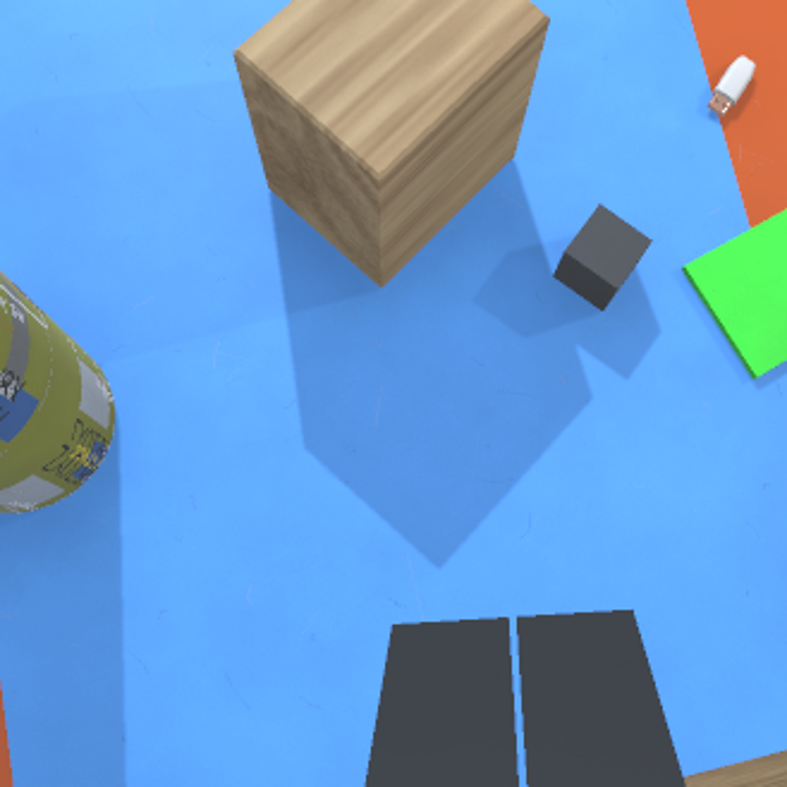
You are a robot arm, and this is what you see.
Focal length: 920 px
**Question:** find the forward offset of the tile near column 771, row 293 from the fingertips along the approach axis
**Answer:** 27.3 centimetres

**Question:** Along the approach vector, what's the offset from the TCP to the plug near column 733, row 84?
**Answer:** 31.8 centimetres

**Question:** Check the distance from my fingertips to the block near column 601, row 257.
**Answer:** 25.5 centimetres

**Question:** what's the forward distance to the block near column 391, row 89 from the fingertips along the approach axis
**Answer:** 20.4 centimetres

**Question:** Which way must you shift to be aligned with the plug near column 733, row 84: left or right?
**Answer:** right

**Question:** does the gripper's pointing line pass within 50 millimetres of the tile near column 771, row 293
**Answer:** no

